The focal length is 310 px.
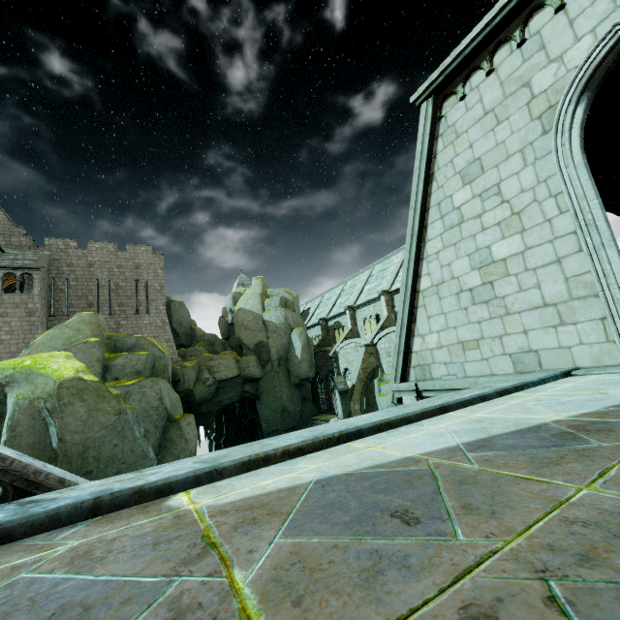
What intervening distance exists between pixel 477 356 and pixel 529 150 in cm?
364

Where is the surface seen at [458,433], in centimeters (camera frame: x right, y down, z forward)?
(104, 87, 218)

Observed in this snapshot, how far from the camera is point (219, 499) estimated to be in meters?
1.58

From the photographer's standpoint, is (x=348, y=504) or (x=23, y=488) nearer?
(x=348, y=504)

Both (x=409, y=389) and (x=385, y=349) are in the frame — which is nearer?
(x=409, y=389)

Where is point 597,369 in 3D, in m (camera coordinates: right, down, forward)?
(3.93, 0.82, 4.25)

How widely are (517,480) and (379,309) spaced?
105 feet

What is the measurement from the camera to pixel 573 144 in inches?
185

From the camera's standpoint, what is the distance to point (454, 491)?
1266 millimetres

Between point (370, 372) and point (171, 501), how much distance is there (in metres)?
26.9

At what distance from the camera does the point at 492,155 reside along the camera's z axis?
5.62 m

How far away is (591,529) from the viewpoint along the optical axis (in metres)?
0.89

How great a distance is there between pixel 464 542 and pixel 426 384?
238 inches

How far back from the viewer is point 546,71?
4875 mm

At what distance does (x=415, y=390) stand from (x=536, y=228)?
379cm

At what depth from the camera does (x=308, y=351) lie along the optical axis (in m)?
34.4

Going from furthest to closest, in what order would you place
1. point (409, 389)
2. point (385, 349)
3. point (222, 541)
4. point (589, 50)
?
point (385, 349) → point (409, 389) → point (589, 50) → point (222, 541)

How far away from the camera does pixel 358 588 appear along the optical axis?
2.60ft

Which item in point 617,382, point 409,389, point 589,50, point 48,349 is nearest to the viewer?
point 617,382

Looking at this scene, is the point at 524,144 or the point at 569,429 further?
the point at 524,144

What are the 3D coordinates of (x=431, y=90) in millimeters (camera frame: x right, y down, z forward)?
(2506, -4523, 6391)

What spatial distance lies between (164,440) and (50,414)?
9545mm

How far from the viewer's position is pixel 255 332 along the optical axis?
3481 cm
